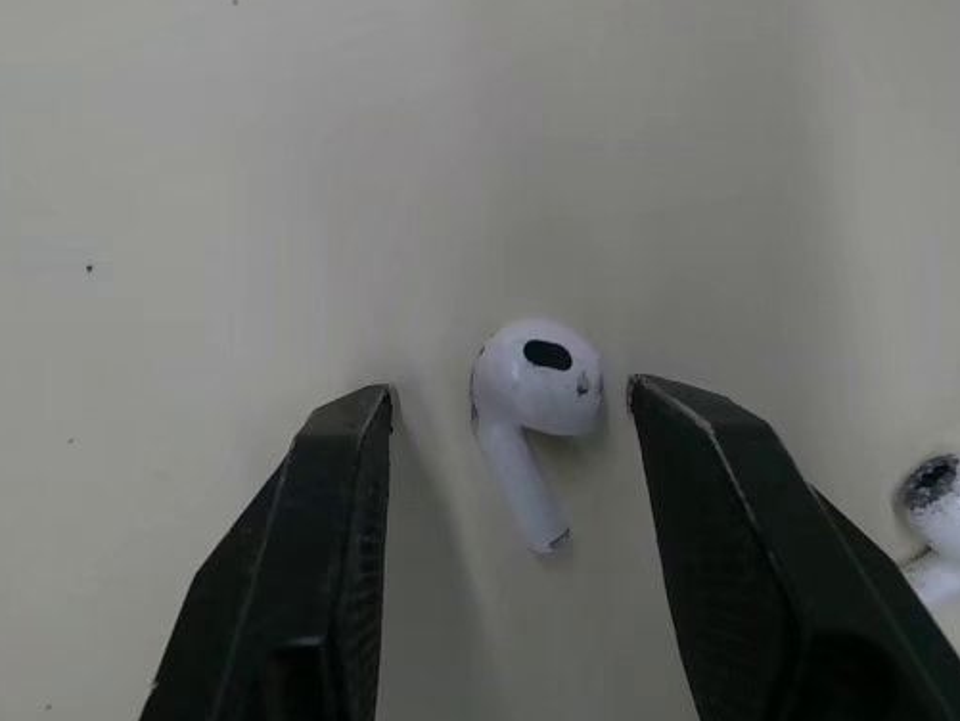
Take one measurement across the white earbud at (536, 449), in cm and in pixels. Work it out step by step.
Real size ≈ 3.1 cm
Opposite edges: (536, 319), (536, 551)
Size in the image = 551 - 319 = 232 px
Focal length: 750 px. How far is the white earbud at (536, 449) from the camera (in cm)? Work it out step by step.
Distance from the camera = focal length × real size / size in the image = 750 × 3.1 / 232 = 10.0 cm
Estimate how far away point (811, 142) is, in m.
0.10
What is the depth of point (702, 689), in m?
0.08
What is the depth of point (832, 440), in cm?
10.7
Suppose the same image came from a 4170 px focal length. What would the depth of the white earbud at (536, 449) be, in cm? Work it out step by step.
Distance from the camera = focal length × real size / size in the image = 4170 × 3.1 / 232 = 55.7 cm
